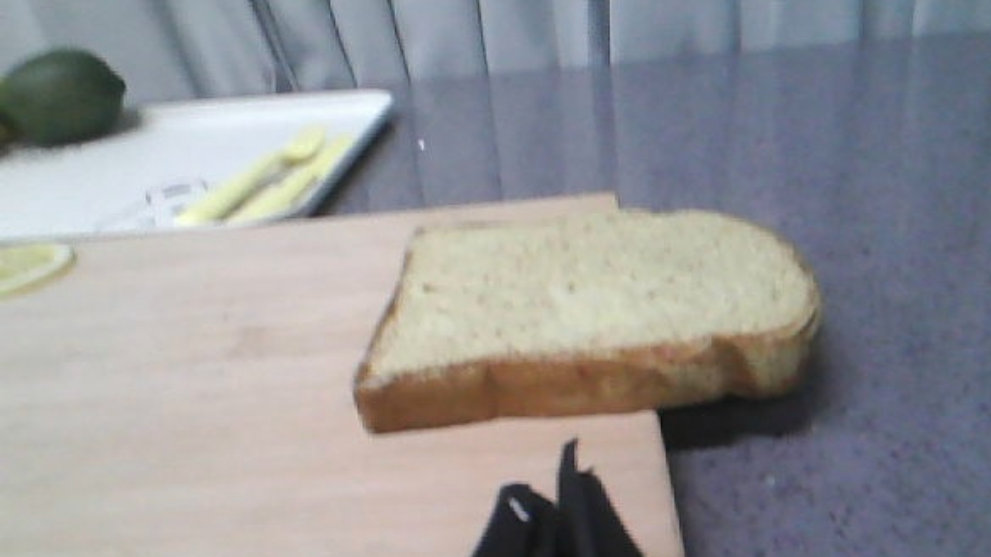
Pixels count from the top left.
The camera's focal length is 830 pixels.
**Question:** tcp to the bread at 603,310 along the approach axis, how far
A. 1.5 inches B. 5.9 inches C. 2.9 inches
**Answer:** B. 5.9 inches

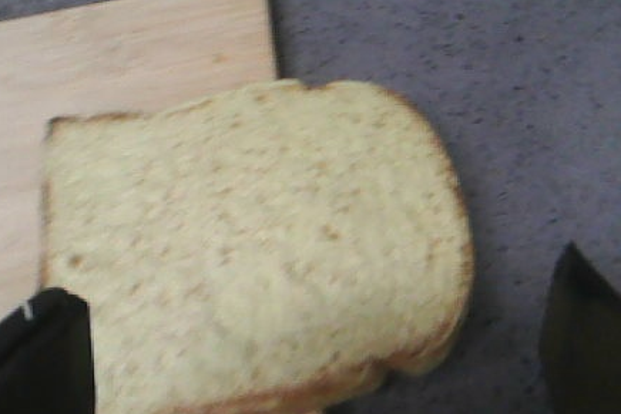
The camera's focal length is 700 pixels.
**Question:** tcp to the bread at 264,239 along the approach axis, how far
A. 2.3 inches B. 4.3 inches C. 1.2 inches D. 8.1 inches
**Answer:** B. 4.3 inches

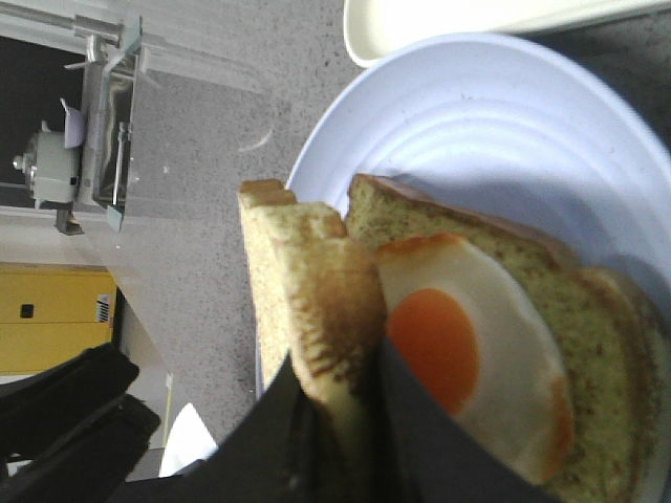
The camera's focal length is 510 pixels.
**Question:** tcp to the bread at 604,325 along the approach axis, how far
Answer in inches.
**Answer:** 0.3 inches.

